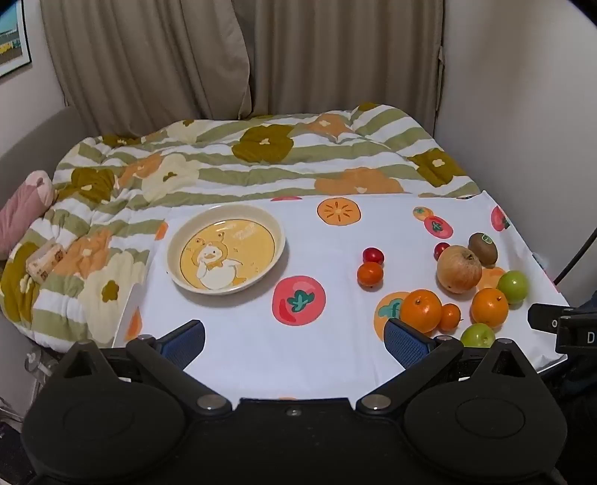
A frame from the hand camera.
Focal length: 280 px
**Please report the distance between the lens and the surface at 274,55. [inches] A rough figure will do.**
Depth: 44 in.

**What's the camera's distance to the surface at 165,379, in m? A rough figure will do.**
I'd say 0.07 m.

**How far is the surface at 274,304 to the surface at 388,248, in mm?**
They're about 214 mm apart.

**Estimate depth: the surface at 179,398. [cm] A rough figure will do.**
The surface at 179,398 sits about 6 cm away.

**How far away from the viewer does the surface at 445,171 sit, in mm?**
Estimated at 879 mm.

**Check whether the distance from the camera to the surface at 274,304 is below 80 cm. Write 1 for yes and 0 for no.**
1

